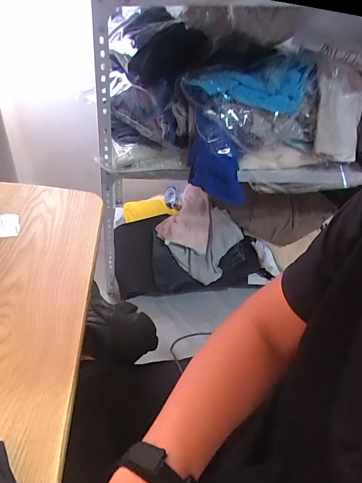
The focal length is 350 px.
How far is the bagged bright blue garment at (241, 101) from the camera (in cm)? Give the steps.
Opposite edges: (181, 89), (319, 89)
Physical size: about 32.7 cm
Apparent size = 319 - 181 = 138 px
Depth = focal length * physical size / apparent size = 350 * 32.7 / 138 = 82.9 cm
